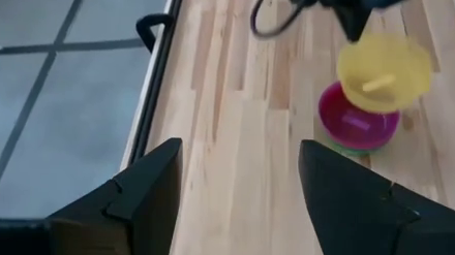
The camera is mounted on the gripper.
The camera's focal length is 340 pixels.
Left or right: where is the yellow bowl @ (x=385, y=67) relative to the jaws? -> Right
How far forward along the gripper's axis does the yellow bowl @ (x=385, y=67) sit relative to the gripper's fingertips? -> 37.4 centimeters
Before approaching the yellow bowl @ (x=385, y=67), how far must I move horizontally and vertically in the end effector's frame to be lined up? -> 23.4 centimeters to the right / 6.8 centimeters down
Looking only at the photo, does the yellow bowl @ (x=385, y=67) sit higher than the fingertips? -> Yes
